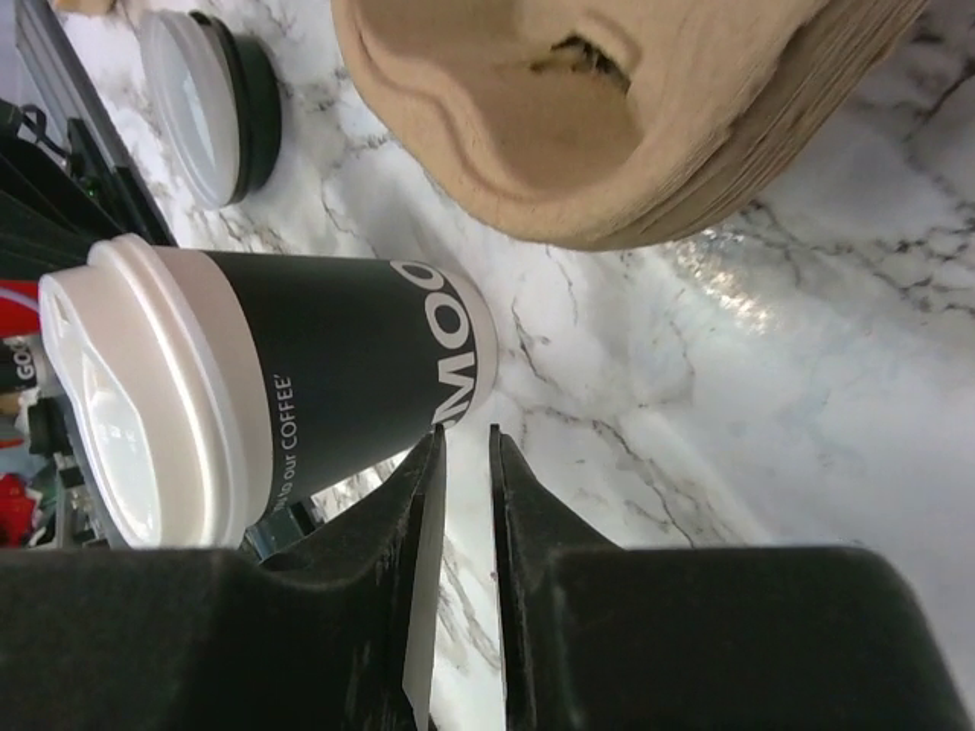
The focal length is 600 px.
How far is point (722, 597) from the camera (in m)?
0.033
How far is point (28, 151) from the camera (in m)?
0.211
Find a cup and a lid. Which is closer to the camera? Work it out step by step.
Cup: at (235, 384), depth: about 14.1 cm
Lid: at (177, 38), depth: about 27.0 cm
Comparison: 14.1 < 27.0
Closer to the camera: cup
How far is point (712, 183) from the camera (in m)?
0.093
